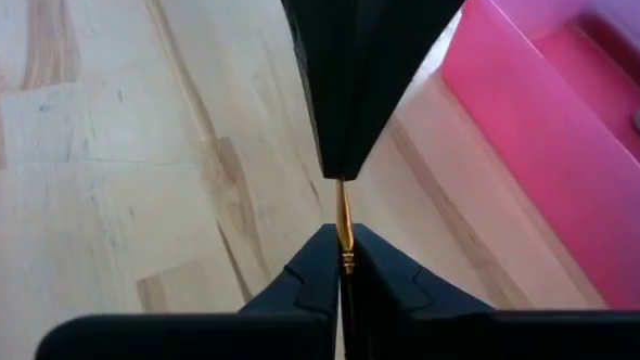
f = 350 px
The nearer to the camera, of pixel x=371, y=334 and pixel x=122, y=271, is pixel x=371, y=334.
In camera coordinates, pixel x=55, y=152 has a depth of 18.5 cm.
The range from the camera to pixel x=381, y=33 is 7.7 cm.
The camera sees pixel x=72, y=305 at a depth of 15.5 cm.
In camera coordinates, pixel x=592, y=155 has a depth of 17.8 cm.
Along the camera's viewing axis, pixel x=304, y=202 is 19.8 cm out.
